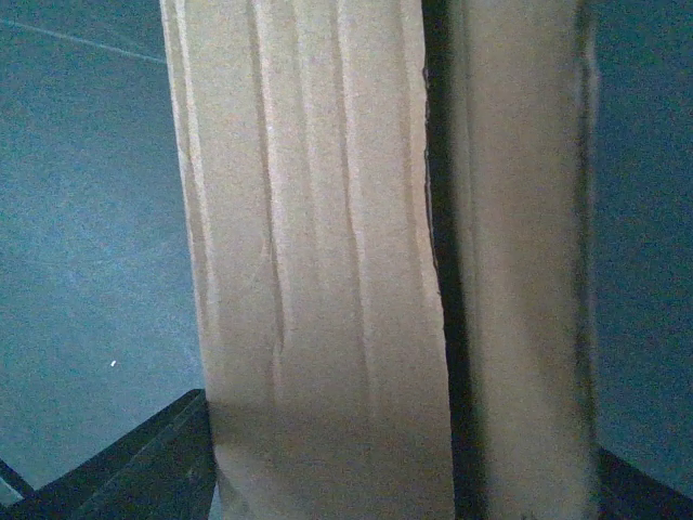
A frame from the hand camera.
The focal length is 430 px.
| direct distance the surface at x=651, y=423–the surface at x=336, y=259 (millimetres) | 199 |
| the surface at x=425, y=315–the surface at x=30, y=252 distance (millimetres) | 167 |
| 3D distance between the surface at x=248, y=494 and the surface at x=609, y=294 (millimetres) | 173 |
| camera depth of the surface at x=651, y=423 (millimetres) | 195 |
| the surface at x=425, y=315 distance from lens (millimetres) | 83 |
